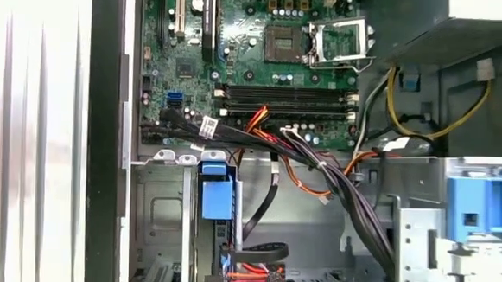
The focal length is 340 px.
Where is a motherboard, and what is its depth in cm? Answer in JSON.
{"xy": [253, 26], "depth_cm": 38.6}
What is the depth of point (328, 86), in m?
0.391
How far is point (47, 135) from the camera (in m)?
0.385
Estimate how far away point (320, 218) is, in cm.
40.5
